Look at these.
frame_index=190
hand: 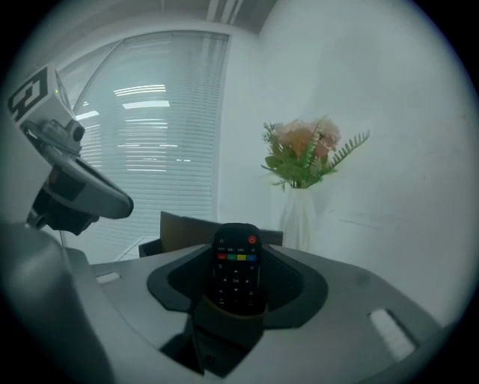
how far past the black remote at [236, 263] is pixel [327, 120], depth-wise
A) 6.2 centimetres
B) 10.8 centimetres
A)
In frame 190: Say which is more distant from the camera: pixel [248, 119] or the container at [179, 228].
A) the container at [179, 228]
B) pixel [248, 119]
B)
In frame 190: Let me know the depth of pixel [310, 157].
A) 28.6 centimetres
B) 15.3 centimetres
B)
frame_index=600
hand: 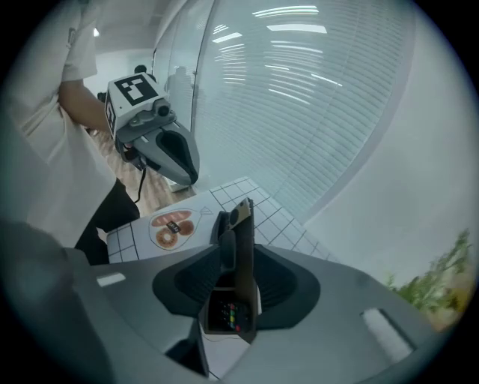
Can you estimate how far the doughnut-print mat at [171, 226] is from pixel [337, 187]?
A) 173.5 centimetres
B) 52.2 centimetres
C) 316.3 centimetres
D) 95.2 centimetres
B)
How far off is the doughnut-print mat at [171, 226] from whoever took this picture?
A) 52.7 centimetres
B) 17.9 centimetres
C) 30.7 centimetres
C)
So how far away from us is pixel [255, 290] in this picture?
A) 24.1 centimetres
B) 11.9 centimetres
B)
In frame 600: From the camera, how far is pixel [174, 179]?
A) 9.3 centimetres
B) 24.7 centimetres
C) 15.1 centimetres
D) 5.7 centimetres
C)
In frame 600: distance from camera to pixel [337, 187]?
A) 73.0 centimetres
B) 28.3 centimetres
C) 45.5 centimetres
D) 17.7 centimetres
B)
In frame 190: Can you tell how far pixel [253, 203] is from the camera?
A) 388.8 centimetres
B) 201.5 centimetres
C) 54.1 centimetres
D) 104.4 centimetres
C)
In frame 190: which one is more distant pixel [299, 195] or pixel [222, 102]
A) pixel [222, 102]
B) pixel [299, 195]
A)
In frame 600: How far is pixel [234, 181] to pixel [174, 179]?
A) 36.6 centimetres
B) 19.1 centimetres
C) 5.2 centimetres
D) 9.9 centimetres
A)
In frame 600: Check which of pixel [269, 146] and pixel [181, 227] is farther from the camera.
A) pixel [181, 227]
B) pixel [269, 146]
B)
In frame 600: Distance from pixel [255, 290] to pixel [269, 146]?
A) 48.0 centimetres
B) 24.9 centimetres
A)
